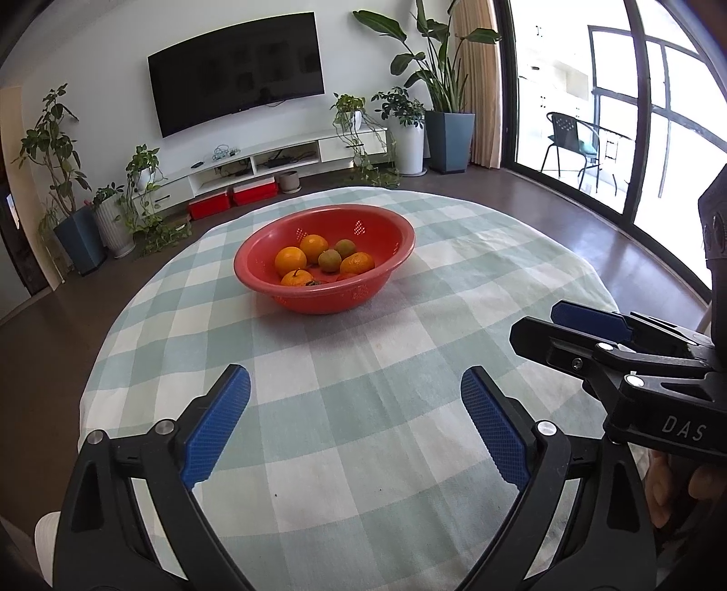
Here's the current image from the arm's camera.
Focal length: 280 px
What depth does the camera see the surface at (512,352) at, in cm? 22.2cm
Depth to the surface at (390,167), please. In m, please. 2.134m
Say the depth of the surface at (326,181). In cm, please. 212.1cm
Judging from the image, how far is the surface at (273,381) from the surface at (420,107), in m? 2.205m
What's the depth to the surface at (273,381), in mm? 227mm
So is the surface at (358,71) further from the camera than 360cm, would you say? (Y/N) N
